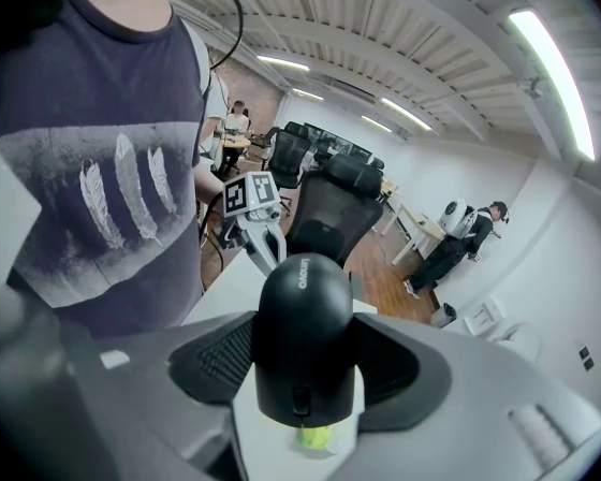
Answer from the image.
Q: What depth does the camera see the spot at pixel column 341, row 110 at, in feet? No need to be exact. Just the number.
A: 13
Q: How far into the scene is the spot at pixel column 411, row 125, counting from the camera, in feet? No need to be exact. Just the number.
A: 11
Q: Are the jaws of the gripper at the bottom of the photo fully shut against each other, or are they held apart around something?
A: The jaws are held apart, closed around a dark object between them.
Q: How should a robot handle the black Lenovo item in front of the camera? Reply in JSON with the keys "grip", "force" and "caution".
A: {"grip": "hold it by its two opposite sides", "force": "gentle but firm", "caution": "avoid squeezing hard or dropping it, and set it down softly"}
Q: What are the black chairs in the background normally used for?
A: They are normally used for sitting on, such as while working at a desk.
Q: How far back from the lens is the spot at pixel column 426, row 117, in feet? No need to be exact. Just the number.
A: 8
